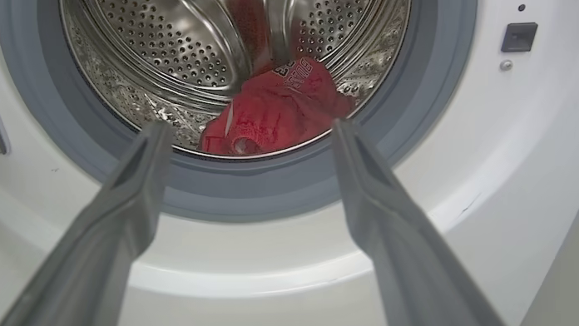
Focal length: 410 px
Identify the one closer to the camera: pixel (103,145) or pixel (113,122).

pixel (103,145)

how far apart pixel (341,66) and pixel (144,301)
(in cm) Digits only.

47.2

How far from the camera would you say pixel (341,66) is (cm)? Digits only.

69.1

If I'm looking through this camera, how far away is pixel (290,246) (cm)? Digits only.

41.4

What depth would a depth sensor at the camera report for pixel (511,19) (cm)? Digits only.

29.5

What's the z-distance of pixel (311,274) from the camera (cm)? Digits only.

42.6

